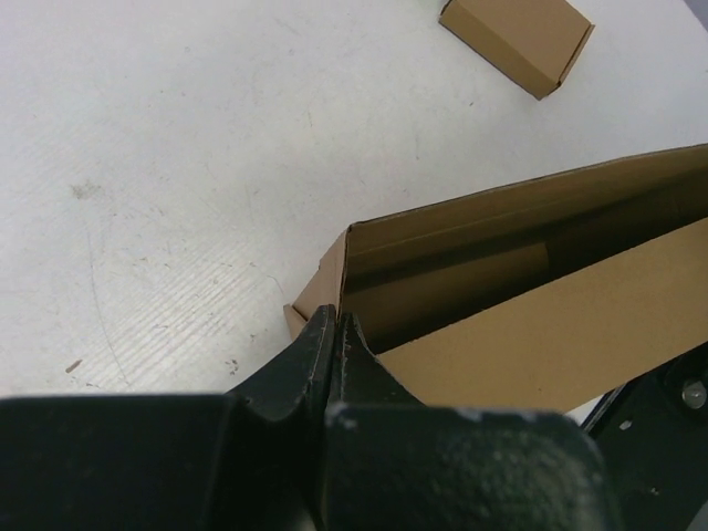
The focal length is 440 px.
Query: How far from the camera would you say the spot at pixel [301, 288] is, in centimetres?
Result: I'd say 35.6 centimetres.
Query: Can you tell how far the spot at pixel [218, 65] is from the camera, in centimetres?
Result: It's 35.7 centimetres away.
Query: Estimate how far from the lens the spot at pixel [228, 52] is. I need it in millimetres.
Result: Looks like 360 millimetres.
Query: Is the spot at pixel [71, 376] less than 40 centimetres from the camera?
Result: Yes.
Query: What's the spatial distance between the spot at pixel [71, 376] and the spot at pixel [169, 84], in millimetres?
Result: Best guess: 236 millimetres.
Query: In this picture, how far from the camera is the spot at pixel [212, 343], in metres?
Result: 0.336 metres, roughly.
